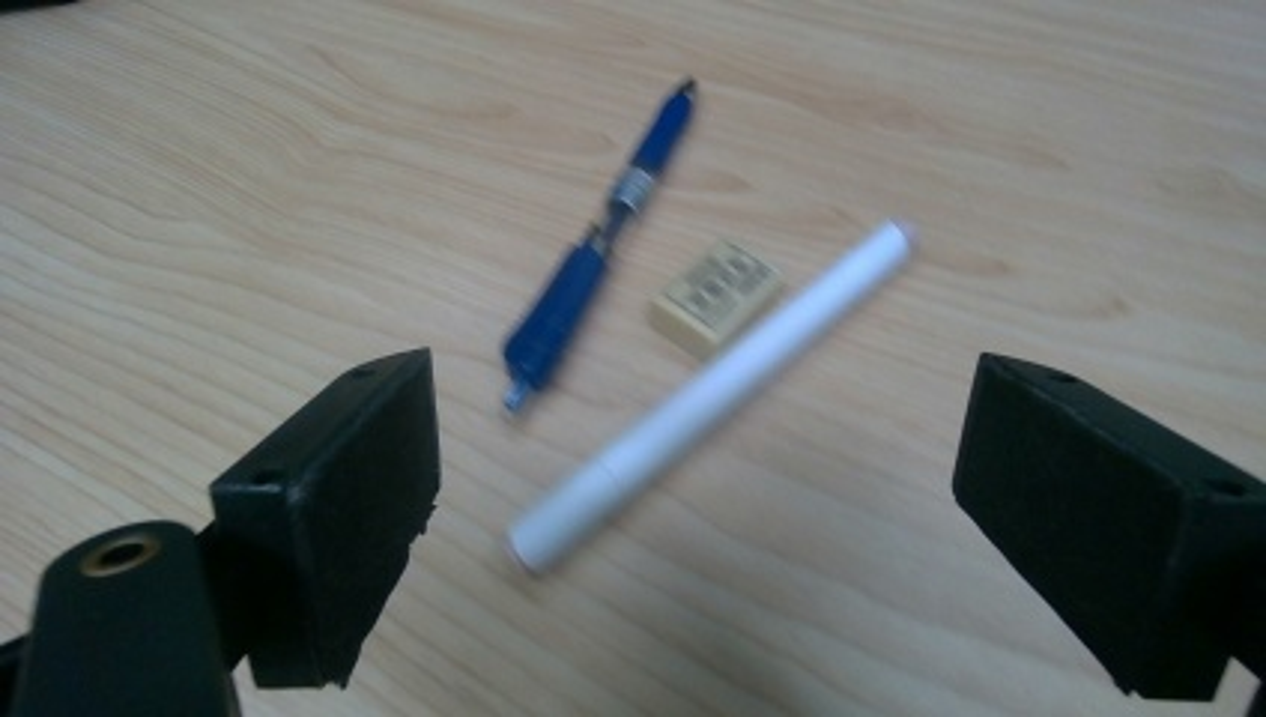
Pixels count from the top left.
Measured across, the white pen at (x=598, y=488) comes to 0.5 in.
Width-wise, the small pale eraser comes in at 0.9 in.
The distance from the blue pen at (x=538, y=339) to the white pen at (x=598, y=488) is 1.8 in.
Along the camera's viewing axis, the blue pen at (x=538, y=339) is 6.7 in out.
